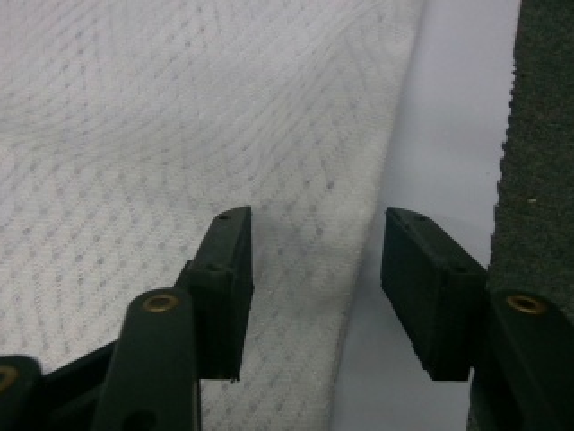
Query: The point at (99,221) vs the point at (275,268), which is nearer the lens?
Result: the point at (275,268)
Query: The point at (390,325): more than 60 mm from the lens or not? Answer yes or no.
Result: yes
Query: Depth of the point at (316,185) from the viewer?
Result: 119 mm
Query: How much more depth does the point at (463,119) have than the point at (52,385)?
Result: 76 mm
